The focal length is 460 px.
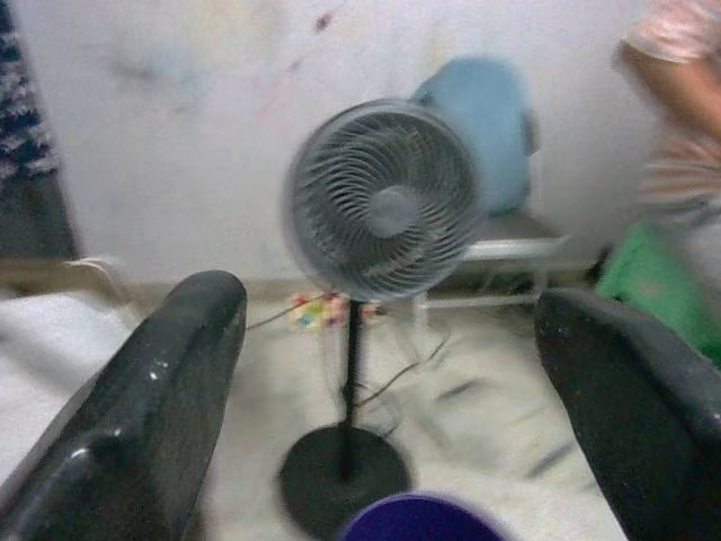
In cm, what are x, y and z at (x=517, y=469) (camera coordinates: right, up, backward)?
(34.6, -44.5, -103.5)

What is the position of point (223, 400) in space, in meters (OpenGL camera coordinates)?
(-0.027, -0.025, -0.089)

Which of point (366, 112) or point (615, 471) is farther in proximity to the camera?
point (366, 112)

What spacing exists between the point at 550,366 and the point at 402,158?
502 millimetres

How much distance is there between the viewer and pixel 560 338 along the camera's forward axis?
0.093m

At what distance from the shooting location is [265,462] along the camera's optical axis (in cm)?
99.9

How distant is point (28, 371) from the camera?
0.231 m

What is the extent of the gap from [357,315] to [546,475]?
628 millimetres

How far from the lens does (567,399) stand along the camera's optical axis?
9.1cm

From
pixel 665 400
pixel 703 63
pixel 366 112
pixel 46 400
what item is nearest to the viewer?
pixel 665 400

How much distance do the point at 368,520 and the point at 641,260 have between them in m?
0.816

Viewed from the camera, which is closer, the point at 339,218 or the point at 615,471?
the point at 615,471

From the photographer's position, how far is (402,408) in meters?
1.165

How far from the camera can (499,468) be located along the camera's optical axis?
3.389 ft

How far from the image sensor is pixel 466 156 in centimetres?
58.7

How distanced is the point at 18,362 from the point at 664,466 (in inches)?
10.80

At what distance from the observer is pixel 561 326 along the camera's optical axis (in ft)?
0.302

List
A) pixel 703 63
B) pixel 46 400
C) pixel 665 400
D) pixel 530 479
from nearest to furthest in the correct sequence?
pixel 665 400 → pixel 46 400 → pixel 703 63 → pixel 530 479

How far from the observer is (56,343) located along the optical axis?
0.810 ft

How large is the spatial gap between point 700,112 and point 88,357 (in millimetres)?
955

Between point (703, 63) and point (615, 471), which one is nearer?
point (615, 471)

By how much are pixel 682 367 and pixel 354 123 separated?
51.4 centimetres

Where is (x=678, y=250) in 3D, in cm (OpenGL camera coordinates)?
(61.8, 4.2, -90.0)
